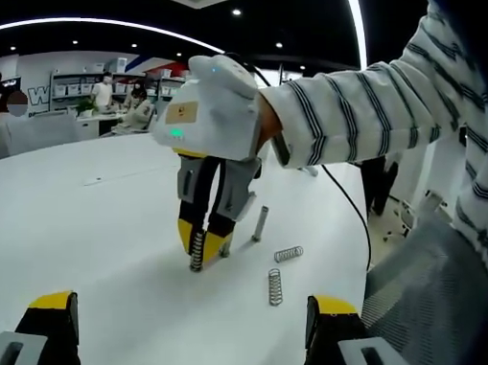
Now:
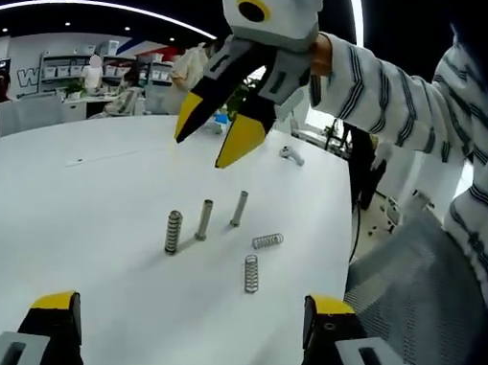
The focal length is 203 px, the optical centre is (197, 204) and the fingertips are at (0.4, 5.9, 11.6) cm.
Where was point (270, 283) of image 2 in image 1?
[293, 294]
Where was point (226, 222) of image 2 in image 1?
[248, 238]
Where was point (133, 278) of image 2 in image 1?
[147, 289]
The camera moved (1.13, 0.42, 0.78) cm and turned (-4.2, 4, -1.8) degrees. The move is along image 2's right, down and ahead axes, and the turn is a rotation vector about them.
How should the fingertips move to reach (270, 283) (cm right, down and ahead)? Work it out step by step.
In image 1: (293, 294)
Lens distortion: too large to triangulate
Depth ≈ 22.6 cm
Right of the camera ≈ 9.0 cm
Down from the camera ≈ 9.8 cm
Offset = (right, down, depth) - fingertips = (9.0, 9.8, 22.6) - (0.4, 5.9, 11.6) = (8.6, 3.9, 11.0) cm
Between the fingers? no
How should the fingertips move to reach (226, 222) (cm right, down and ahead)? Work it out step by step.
In image 1: (248, 238)
Lens distortion: small
With the camera's turn undone = (248, 238) rotated by (4.2, -4, 1.8) degrees = (232, 224)
Disparity in x = 232 - 226 = 6 px, too small to triangulate
Depth ≈ 32.4 cm
Right of the camera = (x - centre x) * depth / focal length = (226 - 197) * 32.4 / 203 = 4.6 cm
Down from the camera = (y - centre y) * depth / focal length = (222 - 204) * 32.4 / 203 = 2.9 cm
Offset = (right, down, depth) - fingertips = (4.6, 2.9, 32.4) - (0.4, 5.9, 11.6) = (4.2, -3.0, 20.8) cm
Between the fingers? no
